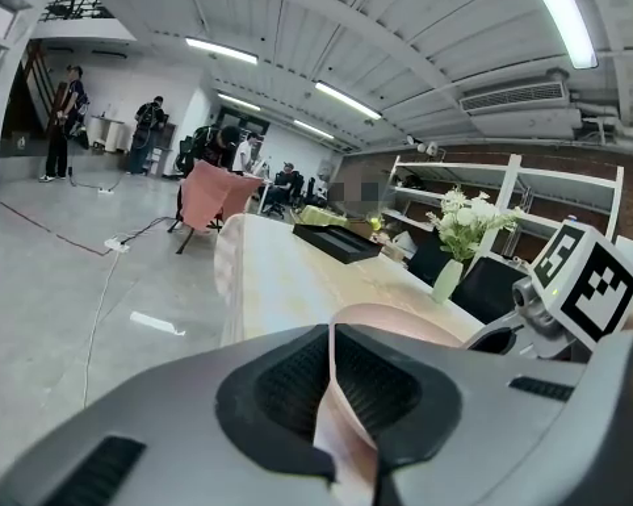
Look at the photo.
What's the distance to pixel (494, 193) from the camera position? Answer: 1.878 m
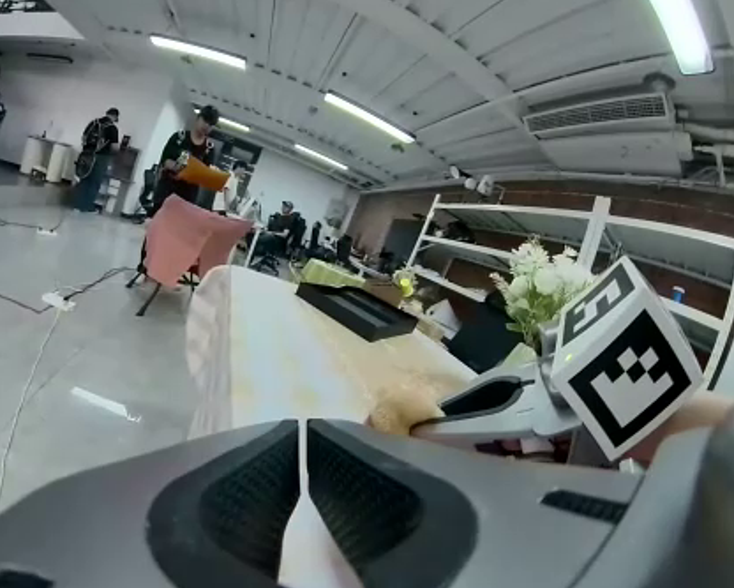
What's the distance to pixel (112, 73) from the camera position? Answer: 2.234 m
